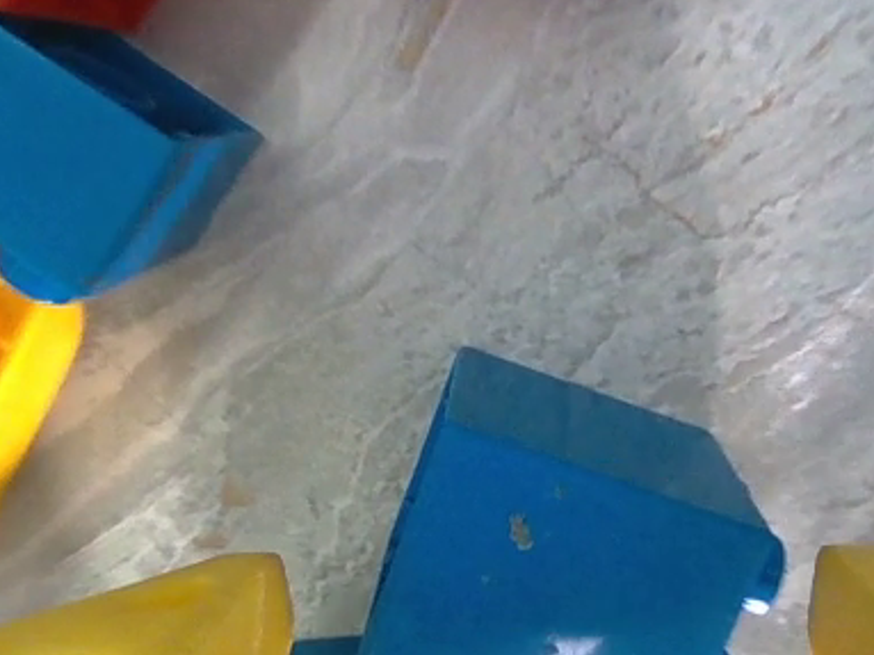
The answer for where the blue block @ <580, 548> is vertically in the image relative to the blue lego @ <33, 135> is down.
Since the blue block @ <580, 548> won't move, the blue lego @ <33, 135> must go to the right in the image to meet it.
